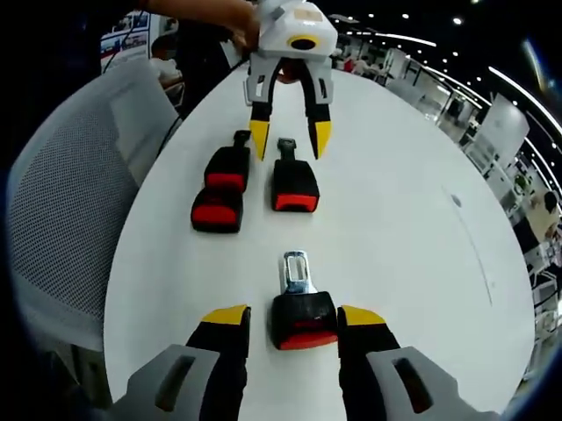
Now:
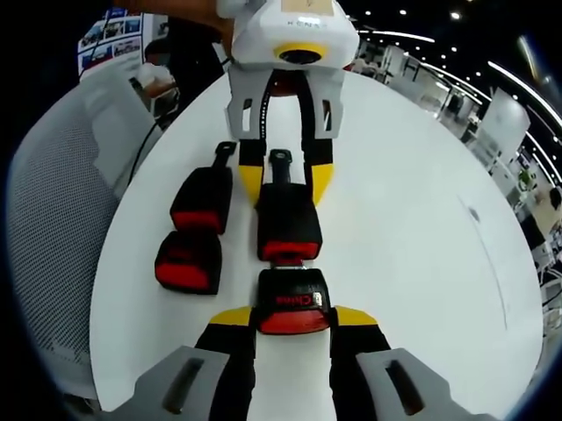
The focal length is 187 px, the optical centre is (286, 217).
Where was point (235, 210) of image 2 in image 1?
[252, 182]
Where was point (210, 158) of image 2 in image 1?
[230, 141]
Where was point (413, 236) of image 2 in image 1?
[395, 208]
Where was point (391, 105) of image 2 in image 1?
[386, 106]
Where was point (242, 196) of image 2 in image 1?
[257, 169]
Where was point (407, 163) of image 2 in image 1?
[394, 154]
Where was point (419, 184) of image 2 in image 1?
[403, 171]
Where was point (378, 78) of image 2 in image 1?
[378, 80]
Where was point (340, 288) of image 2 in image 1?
[333, 237]
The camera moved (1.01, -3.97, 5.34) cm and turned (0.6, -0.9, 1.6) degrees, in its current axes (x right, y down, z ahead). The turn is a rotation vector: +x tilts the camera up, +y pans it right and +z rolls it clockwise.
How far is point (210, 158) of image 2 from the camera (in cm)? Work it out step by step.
Same point in image 1: (230, 141)
Lens distortion: too large to triangulate
Depth ≈ 23.6 cm
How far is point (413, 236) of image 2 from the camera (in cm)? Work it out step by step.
Same point in image 1: (395, 208)
Lens distortion: too large to triangulate
Depth ≈ 19.4 cm
